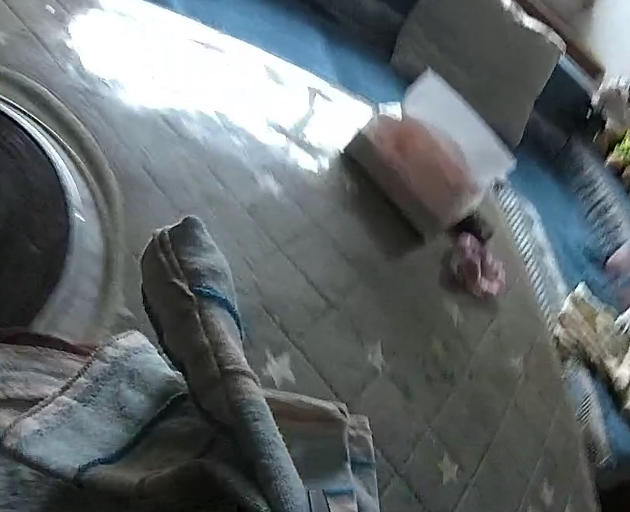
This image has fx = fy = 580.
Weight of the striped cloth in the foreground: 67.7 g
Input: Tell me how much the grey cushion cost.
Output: I can't tell the cushion's price from a photo.
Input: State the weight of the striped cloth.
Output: The striped cloth weighs 67.7 g.
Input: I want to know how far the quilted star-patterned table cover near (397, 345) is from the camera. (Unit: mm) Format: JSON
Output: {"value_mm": 430}
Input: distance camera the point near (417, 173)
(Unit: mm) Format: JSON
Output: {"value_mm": 530}
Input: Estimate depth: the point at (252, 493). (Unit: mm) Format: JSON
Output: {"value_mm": 141}
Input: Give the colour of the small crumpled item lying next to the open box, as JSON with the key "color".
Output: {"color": "pink"}
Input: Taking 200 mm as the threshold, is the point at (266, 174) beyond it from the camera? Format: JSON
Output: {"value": true}
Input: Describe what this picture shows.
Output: A blurry, tilted indoor view shows a grey quilted surface with pale stars, a striped cloth in the foreground, an open box with something pinkish in it, a small crumpled pink item, and a grey cushion against blue fabric.
